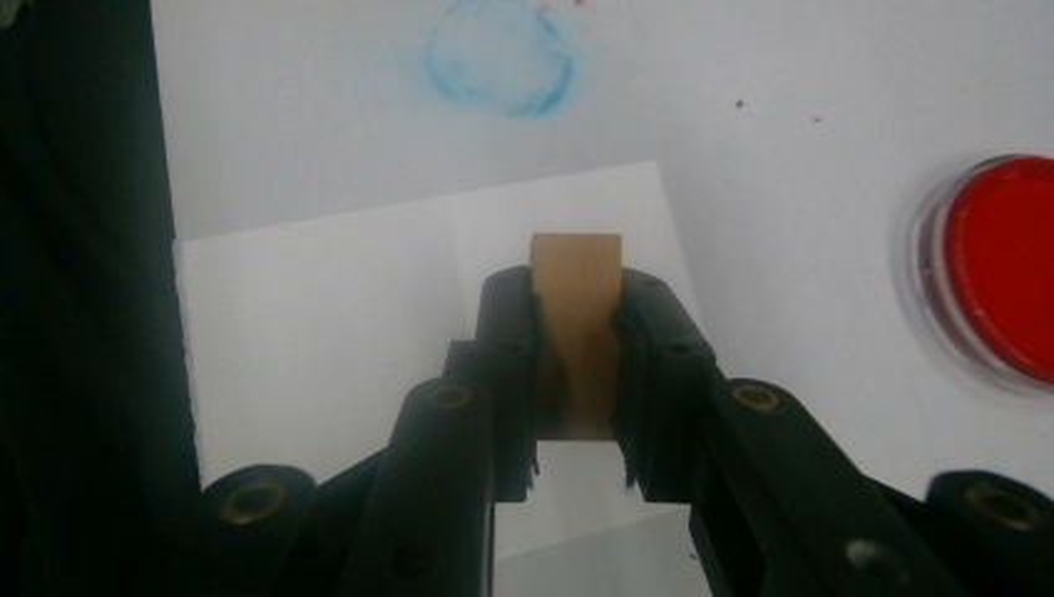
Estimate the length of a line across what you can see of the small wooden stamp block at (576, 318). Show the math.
True span ~ 3.6 cm
Edges: (576, 235), (576, 439)
Apparent span = 439 - 235 = 204 px
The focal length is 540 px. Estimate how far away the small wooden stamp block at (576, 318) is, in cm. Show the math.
Depth = focal length * true span / apparent span = 540 * 3.6 / 204 = 9.5 cm
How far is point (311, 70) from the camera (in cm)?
17.0
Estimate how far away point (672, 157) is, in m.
0.179
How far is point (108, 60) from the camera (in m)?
0.161
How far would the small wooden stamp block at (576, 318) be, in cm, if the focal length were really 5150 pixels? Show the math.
Depth = focal length * true span / apparent span = 5150 * 3.6 / 204 = 90.9 cm
